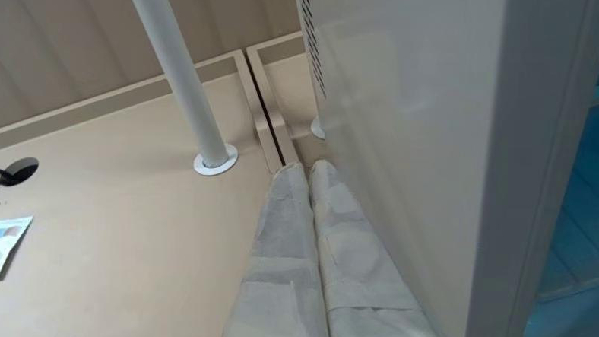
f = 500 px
(1) Distance of the spot at (x=163, y=220) from the lens? [m] Digits only.
Solution: 0.580
(2) Where along the depth axis is the white pole at (x=172, y=55), counting from the camera? [m] Digits only.
Solution: 0.498
(3) Work out how far the white pole at (x=172, y=55) is from the spot at (x=592, y=173). [m] Digits only.
Solution: 0.396
(4) What's the z-distance of the spot at (x=181, y=328) from the camera? [m] Digits only.
Solution: 0.461
(5) I'm wondering how far the spot at (x=163, y=220) is from the spot at (x=100, y=289). [m] Digits only.
Solution: 0.108
(6) Depth check: which is nearer the camera, the spot at (x=592, y=173) or the spot at (x=100, y=289)?
Solution: spot at (x=592, y=173)
(7) what is distance between the spot at (x=39, y=77) and the spot at (x=172, y=203)
[m] Digits only.
Solution: 0.293
